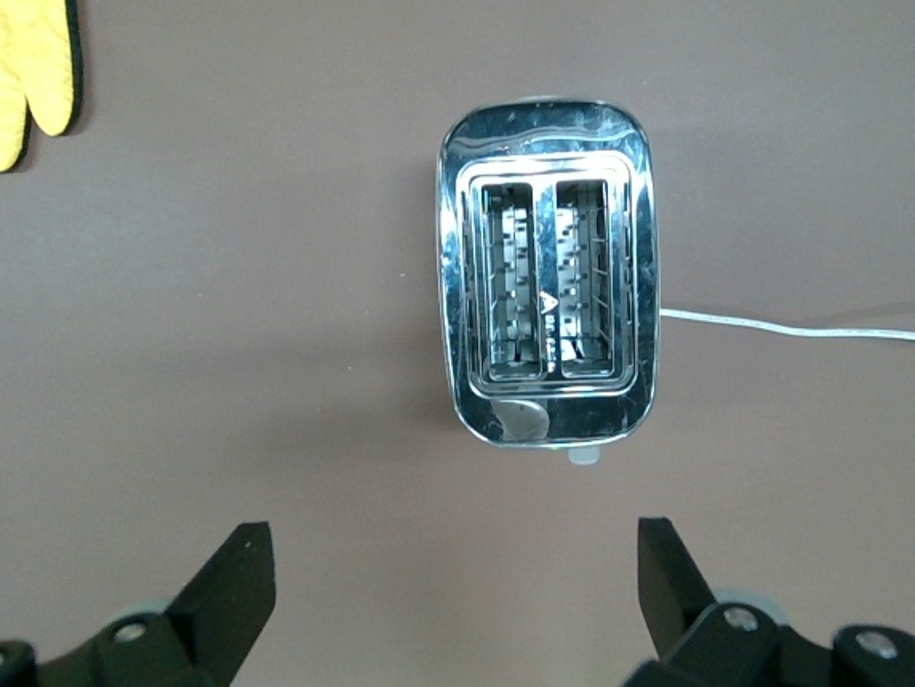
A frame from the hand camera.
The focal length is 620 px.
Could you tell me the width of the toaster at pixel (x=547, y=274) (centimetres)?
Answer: Maybe 15.5 centimetres.
